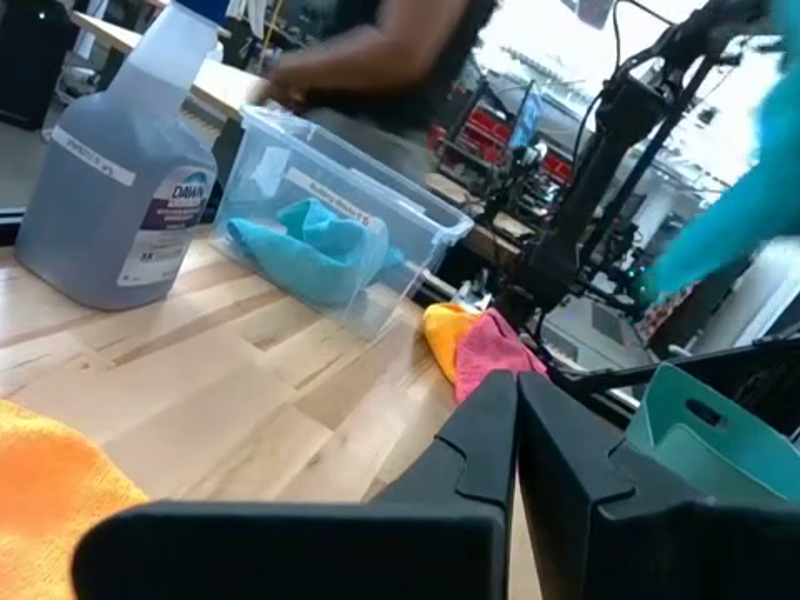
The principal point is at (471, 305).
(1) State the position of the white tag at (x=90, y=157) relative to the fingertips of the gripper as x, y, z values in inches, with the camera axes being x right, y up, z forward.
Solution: (-10.3, 4.6, 9.6)
